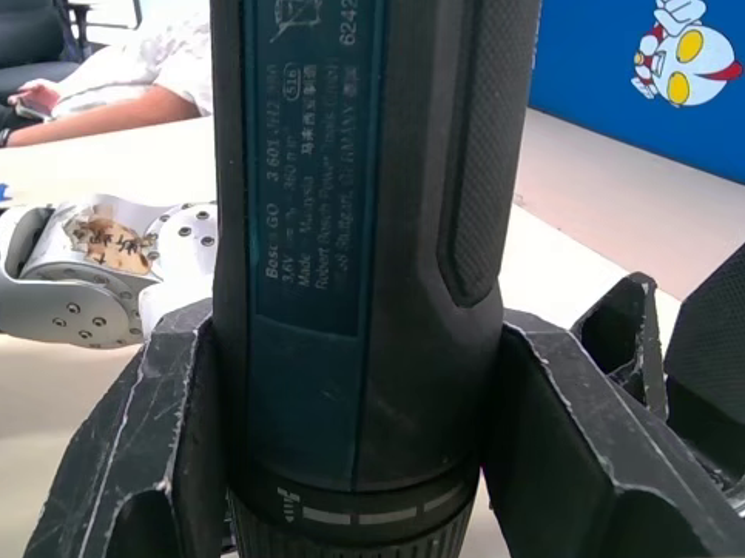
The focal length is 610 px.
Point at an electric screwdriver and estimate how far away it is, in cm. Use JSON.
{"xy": [377, 5], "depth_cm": 5.6}
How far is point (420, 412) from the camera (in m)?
0.070
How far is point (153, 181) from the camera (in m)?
0.563
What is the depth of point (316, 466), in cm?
7.3
